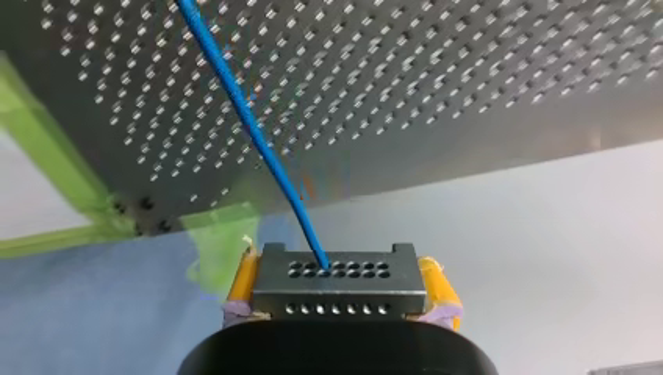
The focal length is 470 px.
Question: camera distance: the grey connector located at (340, 282) less than point (250, 232)? (yes/no)
Answer: Yes.

Question: what is distance of point (591, 150) to the camera
Give it in centimeters. No need to be exact. Tell me briefly.
Answer: The camera is 39 cm from point (591, 150).

Question: Verify: point (405, 135) has smaller depth from the camera than point (144, 294). (yes/no)
Answer: Yes.

Question: In this image, is point (299, 139) over 70 cm away from the camera? (yes/no)
Answer: No.

Question: In the actual world, the grey connector located at (340, 282) is how far from point (250, 232), in centimeters? No need to be exact. Tell me briefly.
Answer: That's roughly 35 cm.

